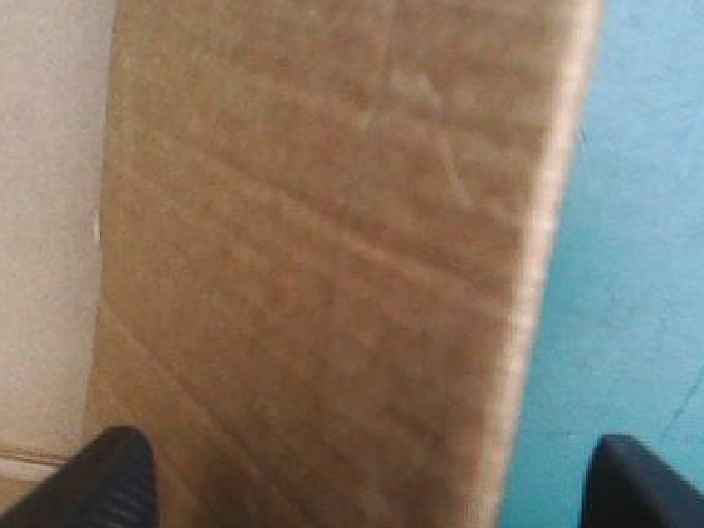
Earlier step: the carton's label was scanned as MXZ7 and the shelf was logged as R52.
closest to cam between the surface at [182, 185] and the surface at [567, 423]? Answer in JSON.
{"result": "surface at [182, 185]"}
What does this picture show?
It shows a close-up of creased brown cardboard beside a blue-teal surface, with two dark gripper fingertips at the bottom corners.
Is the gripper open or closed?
The gripper is open, with its two dark fingertips well apart.
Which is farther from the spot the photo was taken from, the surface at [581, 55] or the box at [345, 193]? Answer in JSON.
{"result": "box at [345, 193]"}
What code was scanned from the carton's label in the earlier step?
MXZ7
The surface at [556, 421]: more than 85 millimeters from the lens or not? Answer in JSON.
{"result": true}
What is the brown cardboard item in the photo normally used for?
Cardboard like this is normally used for packing, storing or shipping things.
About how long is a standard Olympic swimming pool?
A standard Olympic swimming pool is 50 metres long.
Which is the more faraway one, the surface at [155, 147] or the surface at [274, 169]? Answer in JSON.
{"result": "surface at [155, 147]"}
